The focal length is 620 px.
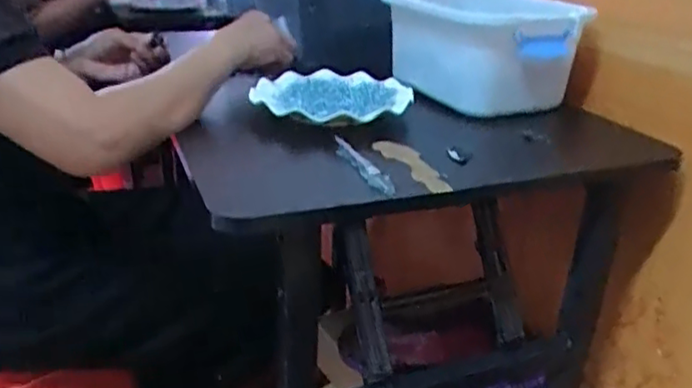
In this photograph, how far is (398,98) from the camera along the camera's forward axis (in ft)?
2.47

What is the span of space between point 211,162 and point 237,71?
0.952 feet

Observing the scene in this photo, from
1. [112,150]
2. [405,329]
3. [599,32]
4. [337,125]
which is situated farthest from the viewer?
[405,329]

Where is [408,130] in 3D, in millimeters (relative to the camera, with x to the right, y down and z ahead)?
(72, -73, 715)

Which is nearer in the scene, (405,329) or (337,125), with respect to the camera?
(337,125)

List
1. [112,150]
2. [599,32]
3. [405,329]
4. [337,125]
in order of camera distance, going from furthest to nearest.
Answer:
[405,329] → [599,32] → [337,125] → [112,150]

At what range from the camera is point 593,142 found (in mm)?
675

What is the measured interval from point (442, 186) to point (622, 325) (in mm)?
402

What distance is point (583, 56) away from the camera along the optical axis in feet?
2.53

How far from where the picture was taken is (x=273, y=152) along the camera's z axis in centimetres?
69.6

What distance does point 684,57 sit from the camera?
2.286 ft

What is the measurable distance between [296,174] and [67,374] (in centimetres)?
40.3

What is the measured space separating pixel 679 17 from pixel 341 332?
0.59 m

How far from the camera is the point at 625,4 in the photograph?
73.3cm

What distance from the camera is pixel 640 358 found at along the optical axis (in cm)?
77.8

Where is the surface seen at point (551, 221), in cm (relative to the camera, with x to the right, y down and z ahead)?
(21.3, 2.8, 64.6)

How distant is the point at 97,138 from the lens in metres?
0.60

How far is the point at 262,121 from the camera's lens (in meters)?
0.68

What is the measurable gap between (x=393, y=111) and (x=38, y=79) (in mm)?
359

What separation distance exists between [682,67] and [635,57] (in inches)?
2.15

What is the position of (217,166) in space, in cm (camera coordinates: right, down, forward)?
(-14.5, -3.1, 70.5)

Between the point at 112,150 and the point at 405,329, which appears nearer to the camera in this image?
the point at 112,150

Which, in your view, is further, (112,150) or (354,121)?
(354,121)
